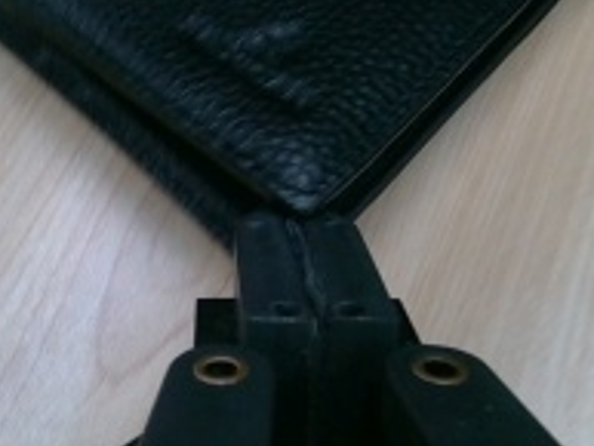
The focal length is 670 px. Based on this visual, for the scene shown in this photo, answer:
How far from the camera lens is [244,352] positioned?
0.076 meters

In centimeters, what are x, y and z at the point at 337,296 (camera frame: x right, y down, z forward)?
(0.5, 0.9, 8.2)

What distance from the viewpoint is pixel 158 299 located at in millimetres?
122

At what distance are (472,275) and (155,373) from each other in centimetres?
6.6

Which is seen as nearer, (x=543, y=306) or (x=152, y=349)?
(x=152, y=349)

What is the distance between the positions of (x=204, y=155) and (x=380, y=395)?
0.056m

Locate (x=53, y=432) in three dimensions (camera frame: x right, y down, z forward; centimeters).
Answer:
(-4.2, 3.6, 11.0)

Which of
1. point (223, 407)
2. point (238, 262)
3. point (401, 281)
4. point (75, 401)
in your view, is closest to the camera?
point (223, 407)

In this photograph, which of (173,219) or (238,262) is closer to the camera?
(238,262)

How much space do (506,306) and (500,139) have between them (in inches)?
1.47

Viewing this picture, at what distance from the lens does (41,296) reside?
11.8cm

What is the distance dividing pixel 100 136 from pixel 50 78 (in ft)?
0.050

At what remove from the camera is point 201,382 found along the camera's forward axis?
70 mm

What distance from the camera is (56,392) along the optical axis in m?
0.113

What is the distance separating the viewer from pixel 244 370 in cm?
7.3

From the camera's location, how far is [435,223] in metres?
0.141

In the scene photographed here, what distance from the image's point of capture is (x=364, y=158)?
0.110 meters

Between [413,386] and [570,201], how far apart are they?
9.3 cm

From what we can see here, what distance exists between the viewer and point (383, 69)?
0.425 feet

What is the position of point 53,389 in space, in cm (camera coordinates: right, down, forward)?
(-4.3, 2.9, 11.3)

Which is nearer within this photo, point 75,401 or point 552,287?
point 75,401

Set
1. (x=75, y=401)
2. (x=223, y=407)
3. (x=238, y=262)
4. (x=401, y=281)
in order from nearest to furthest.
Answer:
(x=223, y=407) < (x=238, y=262) < (x=75, y=401) < (x=401, y=281)
